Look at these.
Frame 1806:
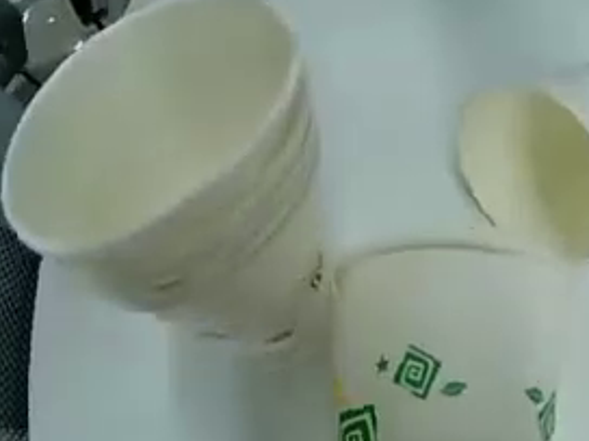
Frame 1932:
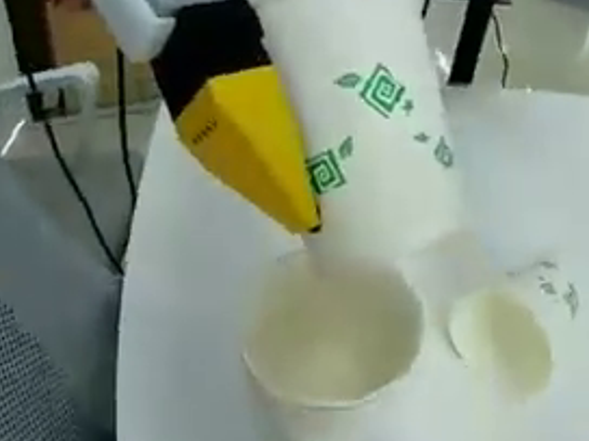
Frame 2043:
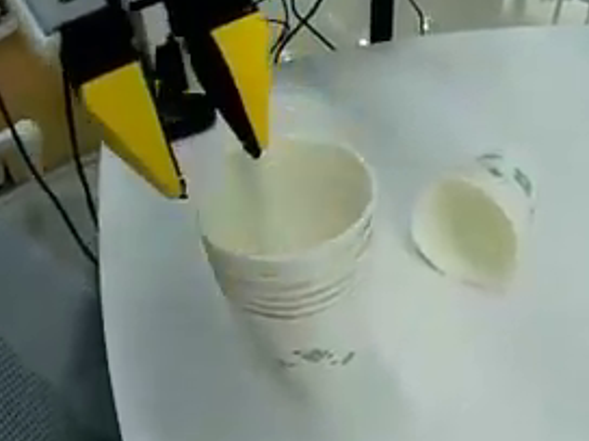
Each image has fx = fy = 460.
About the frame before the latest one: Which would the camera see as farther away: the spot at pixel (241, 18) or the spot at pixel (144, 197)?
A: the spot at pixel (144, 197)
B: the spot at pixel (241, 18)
A
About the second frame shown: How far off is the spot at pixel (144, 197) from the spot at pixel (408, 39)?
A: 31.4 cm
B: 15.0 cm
A
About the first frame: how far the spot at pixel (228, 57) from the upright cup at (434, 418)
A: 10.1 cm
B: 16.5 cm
A
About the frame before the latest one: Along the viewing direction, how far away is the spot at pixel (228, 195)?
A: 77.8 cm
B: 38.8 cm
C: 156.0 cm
B
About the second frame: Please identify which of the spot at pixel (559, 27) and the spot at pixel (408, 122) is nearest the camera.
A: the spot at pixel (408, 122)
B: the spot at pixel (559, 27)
A
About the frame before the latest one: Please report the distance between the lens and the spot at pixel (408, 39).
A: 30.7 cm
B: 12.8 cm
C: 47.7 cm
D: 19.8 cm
B
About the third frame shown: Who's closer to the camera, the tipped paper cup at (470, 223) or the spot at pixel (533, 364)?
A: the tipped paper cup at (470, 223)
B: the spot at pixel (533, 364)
B
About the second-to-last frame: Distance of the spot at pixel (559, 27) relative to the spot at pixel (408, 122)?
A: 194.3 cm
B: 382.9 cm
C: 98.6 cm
B
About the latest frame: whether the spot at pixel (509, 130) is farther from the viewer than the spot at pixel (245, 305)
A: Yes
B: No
A
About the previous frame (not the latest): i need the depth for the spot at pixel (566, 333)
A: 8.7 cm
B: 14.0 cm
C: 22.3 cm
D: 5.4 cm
C
